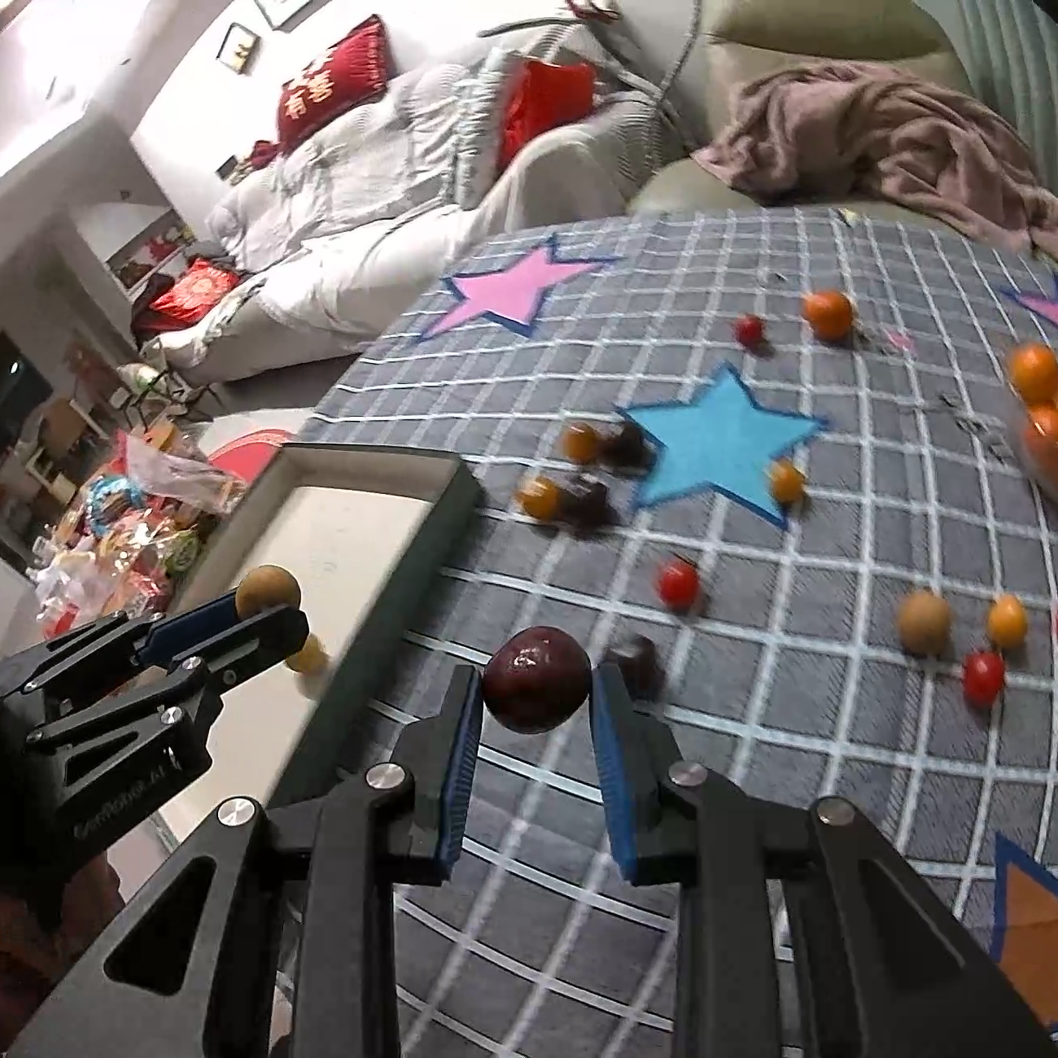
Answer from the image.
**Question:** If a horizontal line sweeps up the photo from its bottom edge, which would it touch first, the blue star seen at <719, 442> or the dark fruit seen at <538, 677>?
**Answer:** the dark fruit

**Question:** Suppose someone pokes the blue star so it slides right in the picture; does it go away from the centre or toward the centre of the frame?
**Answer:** away from the centre

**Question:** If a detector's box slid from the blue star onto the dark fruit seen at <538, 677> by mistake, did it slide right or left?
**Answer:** left

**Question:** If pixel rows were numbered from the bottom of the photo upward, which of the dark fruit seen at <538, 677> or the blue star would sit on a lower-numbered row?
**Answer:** the dark fruit

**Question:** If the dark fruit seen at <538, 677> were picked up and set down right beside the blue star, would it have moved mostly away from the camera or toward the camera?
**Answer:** away from the camera

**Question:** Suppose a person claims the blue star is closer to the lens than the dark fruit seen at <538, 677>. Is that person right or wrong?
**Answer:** wrong

